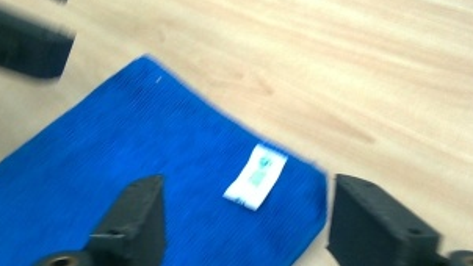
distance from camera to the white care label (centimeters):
18
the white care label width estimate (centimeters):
2
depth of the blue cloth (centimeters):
21
